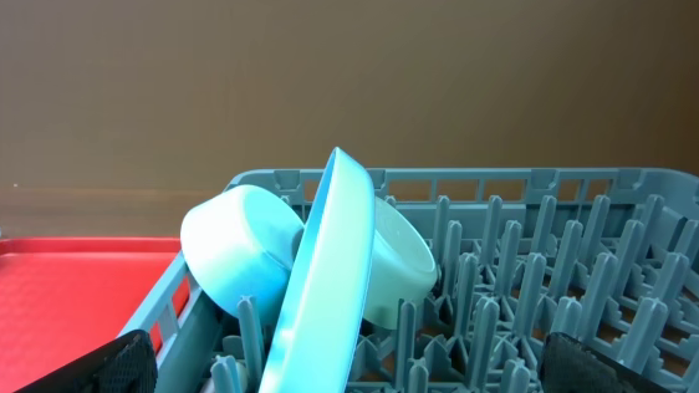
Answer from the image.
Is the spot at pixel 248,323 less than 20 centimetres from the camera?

No.

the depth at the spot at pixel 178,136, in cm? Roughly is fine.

61 centimetres.

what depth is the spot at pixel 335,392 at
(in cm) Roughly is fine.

12 centimetres.

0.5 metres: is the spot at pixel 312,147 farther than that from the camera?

Yes.

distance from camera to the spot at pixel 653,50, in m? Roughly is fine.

0.51 metres.

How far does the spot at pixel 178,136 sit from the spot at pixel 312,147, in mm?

206 millimetres.

